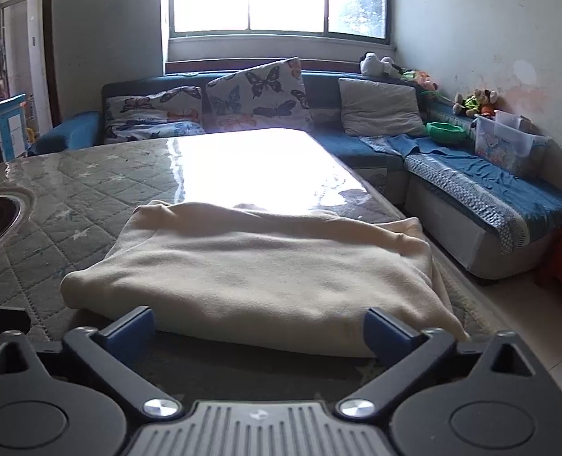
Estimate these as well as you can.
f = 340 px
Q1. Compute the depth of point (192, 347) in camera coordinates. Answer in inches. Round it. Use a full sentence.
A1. From the viewpoint of this photo, point (192, 347) is 8in away.

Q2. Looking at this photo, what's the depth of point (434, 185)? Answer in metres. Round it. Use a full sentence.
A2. The distance from the camera to point (434, 185) is 1.49m.

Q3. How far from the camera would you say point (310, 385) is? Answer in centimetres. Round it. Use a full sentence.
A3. Looking through the camera, point (310, 385) is about 17cm away.

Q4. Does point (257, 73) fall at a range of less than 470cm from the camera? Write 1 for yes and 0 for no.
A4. 1

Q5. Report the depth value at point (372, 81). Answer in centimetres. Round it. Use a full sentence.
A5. The range from the camera to point (372, 81) is 212cm.

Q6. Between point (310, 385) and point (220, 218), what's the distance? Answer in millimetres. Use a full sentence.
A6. Point (220, 218) lies at a distance from point (310, 385) of about 163mm.

